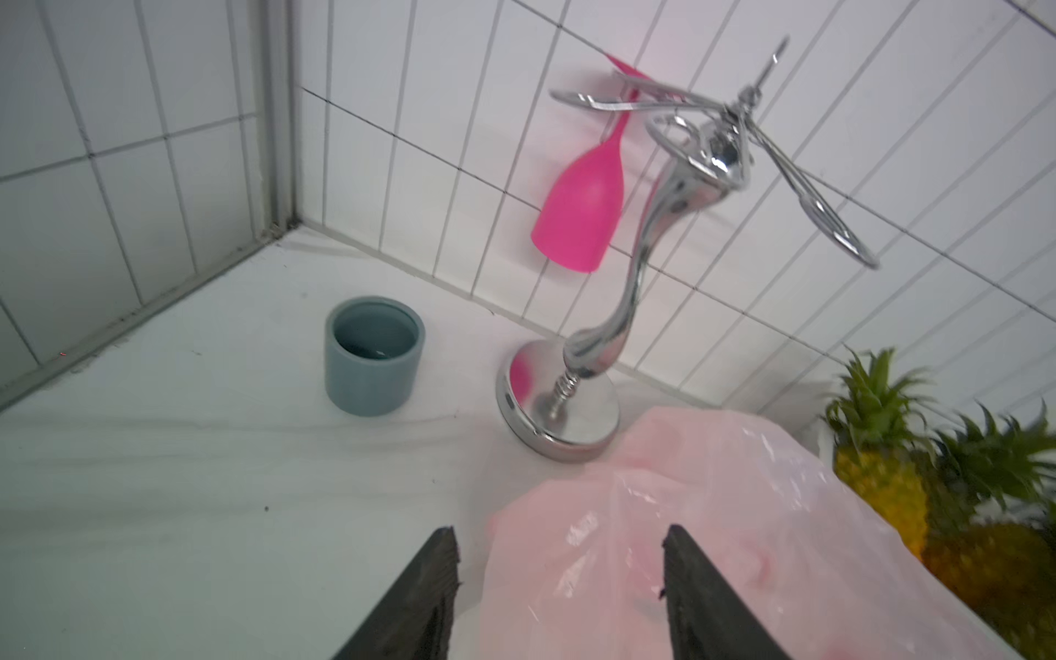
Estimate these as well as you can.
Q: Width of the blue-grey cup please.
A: 7 cm
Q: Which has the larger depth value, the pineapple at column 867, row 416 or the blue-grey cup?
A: the pineapple
